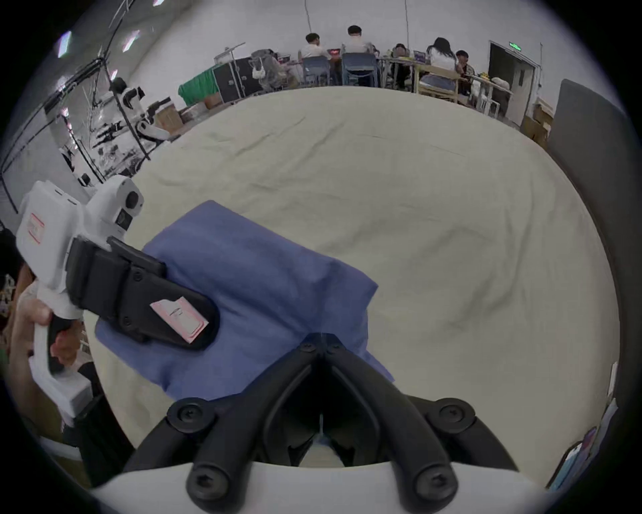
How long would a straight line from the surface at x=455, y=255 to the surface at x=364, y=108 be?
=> 542 mm
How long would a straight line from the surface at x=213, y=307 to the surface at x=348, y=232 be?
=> 160 mm
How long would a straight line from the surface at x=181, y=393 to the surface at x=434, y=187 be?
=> 405 mm
